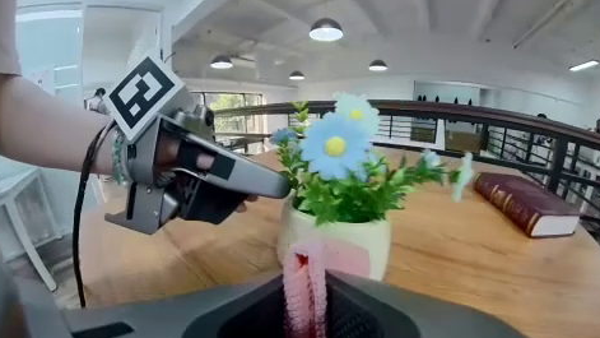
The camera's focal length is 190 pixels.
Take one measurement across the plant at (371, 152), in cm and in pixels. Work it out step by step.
True size: about 10.8 cm
Endpoints: (360, 97), (385, 216)
Size in the image = sqrt((385 - 360)^2 + (216 - 97)^2) = 122 px
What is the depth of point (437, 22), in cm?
363.0
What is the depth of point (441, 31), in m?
4.034
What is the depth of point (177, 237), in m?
0.247
